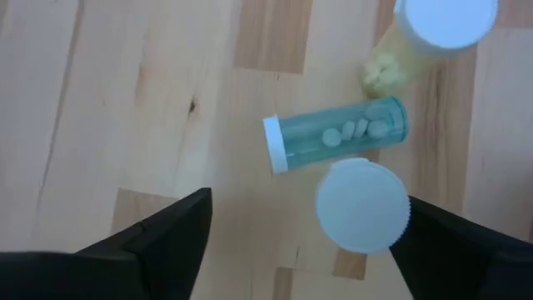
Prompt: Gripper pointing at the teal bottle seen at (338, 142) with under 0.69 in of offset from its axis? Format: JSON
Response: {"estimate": false}

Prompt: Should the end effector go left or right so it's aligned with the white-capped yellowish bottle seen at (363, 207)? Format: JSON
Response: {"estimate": "right"}

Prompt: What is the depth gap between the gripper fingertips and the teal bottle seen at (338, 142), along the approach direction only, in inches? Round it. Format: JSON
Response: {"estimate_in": 1}

